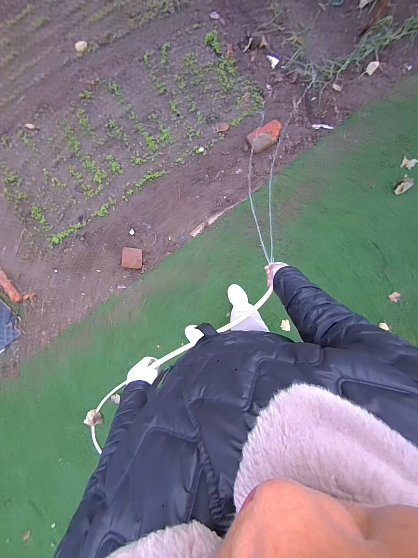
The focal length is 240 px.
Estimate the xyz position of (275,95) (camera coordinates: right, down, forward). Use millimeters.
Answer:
(420, -1162, 1503)

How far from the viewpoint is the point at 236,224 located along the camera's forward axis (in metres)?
1.474

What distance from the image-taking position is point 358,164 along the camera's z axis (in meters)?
1.479

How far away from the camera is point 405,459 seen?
0.472 ft

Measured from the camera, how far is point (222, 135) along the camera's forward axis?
1437 mm

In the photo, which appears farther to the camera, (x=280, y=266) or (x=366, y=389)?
(x=280, y=266)

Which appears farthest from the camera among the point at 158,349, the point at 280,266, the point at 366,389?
the point at 158,349

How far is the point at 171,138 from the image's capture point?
1.441 m

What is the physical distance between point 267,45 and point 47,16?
1356 millimetres

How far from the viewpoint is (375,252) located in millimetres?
1433

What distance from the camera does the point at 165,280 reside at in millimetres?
1445

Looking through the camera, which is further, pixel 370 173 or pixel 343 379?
pixel 370 173

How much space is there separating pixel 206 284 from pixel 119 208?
68.8 centimetres

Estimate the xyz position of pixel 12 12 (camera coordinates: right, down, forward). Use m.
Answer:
(-1.184, -1.604, 1.423)

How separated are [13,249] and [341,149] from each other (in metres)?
2.089

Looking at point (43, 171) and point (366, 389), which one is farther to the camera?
point (43, 171)

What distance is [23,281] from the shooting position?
1379mm

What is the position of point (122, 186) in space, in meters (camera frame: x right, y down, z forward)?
(-0.515, -0.550, 1.414)

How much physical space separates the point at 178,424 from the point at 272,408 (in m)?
0.125

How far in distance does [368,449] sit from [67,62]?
7.013ft

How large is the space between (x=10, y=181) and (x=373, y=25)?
7.761 feet

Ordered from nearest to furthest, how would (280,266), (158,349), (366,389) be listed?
(366,389) → (280,266) → (158,349)

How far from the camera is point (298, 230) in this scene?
145.9 centimetres
